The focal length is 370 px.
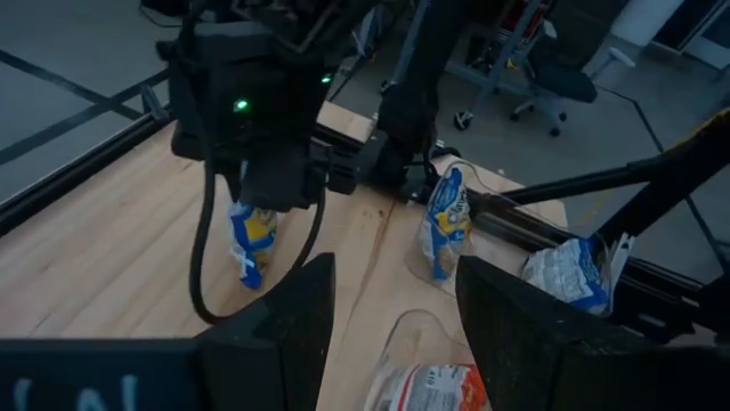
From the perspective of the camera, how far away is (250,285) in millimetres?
440

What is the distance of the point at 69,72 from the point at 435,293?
7.587 feet

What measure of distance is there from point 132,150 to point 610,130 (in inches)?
160.54

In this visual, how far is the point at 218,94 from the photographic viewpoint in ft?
0.772

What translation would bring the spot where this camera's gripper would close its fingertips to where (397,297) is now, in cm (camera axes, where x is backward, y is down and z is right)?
(-38.7, 10.0, 3.0)

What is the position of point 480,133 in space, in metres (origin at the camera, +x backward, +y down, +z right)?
(-2.764, -0.567, 0.849)

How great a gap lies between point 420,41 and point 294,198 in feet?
0.956

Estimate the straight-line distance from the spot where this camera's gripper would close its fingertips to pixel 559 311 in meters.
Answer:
0.047

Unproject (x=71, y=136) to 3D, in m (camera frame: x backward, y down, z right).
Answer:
(-1.628, -0.322, -1.321)

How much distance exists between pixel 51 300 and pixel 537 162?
2826 mm

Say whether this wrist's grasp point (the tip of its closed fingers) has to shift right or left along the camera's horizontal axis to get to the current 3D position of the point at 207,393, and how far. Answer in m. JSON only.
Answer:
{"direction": "left", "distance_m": 0.026}

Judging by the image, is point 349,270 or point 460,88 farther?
point 460,88

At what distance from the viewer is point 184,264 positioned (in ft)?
1.445

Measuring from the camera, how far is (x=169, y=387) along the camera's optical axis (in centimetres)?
3.5

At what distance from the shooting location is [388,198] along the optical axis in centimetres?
62.8

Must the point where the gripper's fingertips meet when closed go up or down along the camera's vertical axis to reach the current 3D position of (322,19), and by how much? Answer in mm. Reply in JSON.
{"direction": "up", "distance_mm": 148}

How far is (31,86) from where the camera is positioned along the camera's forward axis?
1.776m

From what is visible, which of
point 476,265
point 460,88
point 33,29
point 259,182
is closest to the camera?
point 476,265

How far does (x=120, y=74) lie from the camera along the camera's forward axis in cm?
202.0

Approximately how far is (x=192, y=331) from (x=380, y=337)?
0.212m

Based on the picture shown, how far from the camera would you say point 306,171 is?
0.326 metres

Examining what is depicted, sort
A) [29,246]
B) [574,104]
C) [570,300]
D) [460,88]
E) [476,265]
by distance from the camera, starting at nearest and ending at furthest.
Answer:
[476,265], [29,246], [570,300], [460,88], [574,104]

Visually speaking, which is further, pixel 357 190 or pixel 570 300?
pixel 357 190

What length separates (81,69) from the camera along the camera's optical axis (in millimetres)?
1954

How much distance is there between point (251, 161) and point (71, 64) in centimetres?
233.7

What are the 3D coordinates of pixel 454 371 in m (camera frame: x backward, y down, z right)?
(-0.337, 0.149, 0.080)

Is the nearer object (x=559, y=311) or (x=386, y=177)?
(x=559, y=311)
